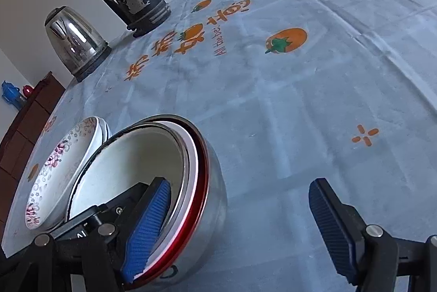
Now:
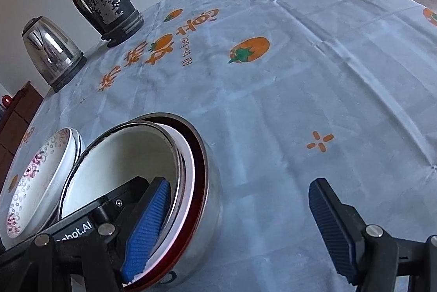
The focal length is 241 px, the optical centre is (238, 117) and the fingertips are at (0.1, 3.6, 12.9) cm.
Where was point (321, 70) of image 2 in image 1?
[362, 62]
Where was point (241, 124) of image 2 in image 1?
[283, 114]
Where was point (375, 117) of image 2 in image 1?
[418, 112]
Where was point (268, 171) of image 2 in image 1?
[314, 163]
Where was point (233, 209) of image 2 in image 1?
[276, 202]
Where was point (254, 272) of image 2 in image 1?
[298, 269]
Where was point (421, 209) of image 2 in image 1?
out of view
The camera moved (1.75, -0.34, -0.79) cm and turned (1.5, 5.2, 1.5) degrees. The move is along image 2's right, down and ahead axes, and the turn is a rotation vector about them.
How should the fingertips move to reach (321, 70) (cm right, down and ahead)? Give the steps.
Same point in image 1: (362, 62)
Lens distortion: too large to triangulate
Depth by eye ≈ 22.4 cm
Right of the camera ≈ 8.1 cm
Down from the camera ≈ -4.7 cm
From the fingertips = (right, down, depth) − fingertips = (8.1, -4.7, 22.4) − (0.1, 3.6, 12.9) = (8.0, -8.3, 9.5) cm
Between the fingers? no
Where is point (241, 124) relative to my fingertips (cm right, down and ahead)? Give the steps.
Same point in image 1: (283, 114)
Lens distortion: small
Corrected for the turn = (283, 114) rotated by (-1.5, -5.2, -1.5) degrees = (261, 119)
Parallax in x = 261 − 241 = 20 px
Pixels from centre = 261 − 238 = 23 px
Depth = (focal length × move right − pixels from centre × move ahead) ÷ parallax = (241 × 1.75 − 23 × (-0.79)) ÷ 20 = (421.75 − (-18.17)) ÷ 20 = 439.92 ÷ 20 = 22.0 cm
Right of the camera = (x − centre x) × depth ÷ focal length = (241 − 238) × 22.0 ÷ 241 = 0.3 cm
Down from the camera = (y − centre y) × depth ÷ focal length = (124 − 117) × 22.0 ÷ 241 = 0.6 cm
From the fingertips = (right, down, depth) − fingertips = (0.3, 0.6, 22.0) − (0.1, 3.6, 12.9) = (0.2, -3.0, 9.1) cm
Between the fingers? no
